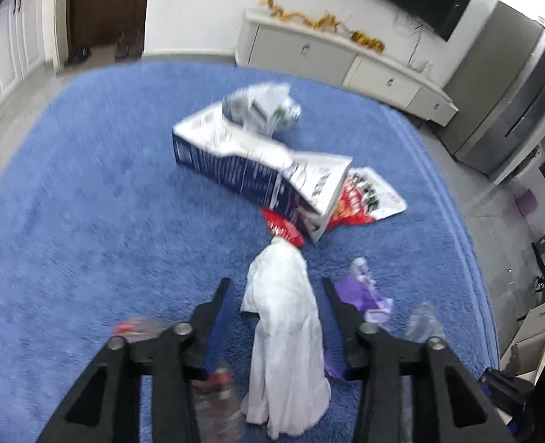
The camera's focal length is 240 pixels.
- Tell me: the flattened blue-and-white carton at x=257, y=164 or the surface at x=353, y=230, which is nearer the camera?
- The nearer one is the flattened blue-and-white carton at x=257, y=164.
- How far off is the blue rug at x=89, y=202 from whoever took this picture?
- Somewhere near 0.143 m.
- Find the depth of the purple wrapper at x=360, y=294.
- The camera is 0.130 m from the purple wrapper at x=360, y=294.
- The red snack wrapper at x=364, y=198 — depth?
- Depth: 0.204 m.
